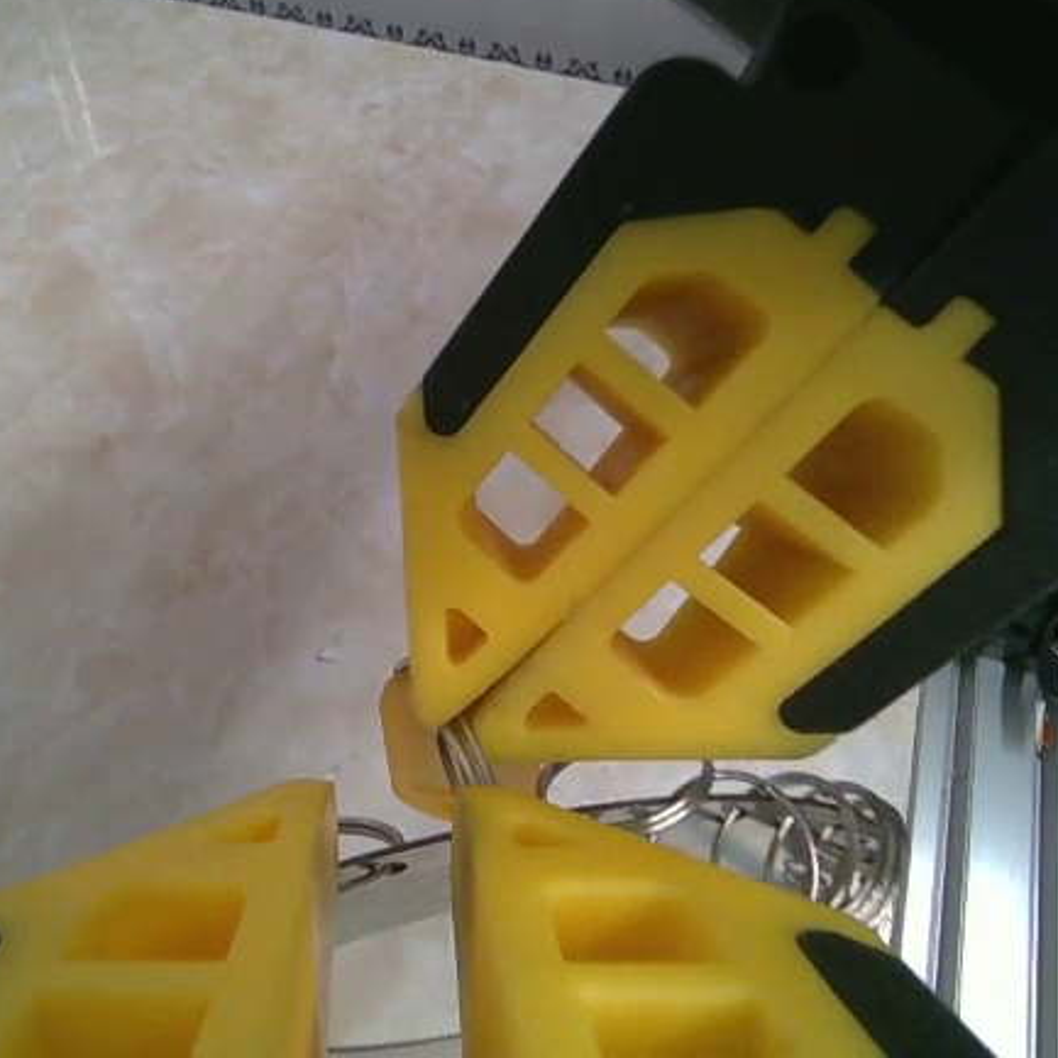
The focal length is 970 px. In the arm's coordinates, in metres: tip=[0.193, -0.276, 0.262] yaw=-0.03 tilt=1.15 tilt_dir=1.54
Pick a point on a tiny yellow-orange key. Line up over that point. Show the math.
Tiny yellow-orange key: at (409, 736)
Spot straight below the gripper: below the picture
Error right in the picture: about 0.002 m
Error up in the picture: about 0.014 m
Picture right, in the arm's axes = (cos(yaw), sin(yaw)) = (cos(-0.03), sin(-0.03)) = (1.000, -0.030)
Picture up, in the arm's axes = (-sin(yaw), cos(yaw)) = (0.030, 1.000)
Move = error right * picture right + error up * picture up = 0.002 * (1.000, -0.030) + 0.014 * (0.030, 1.000) = (0.002, 0.014) m
Goal = tip + move = (0.193, -0.276) + (0.002, 0.014) = (0.195, -0.262) m
Distance to move = sqrt(0.002^2 + 0.014^2) = 0.014 m
Lined up before the move (within 0.02 m)? 0.014 < 0.02, so yes
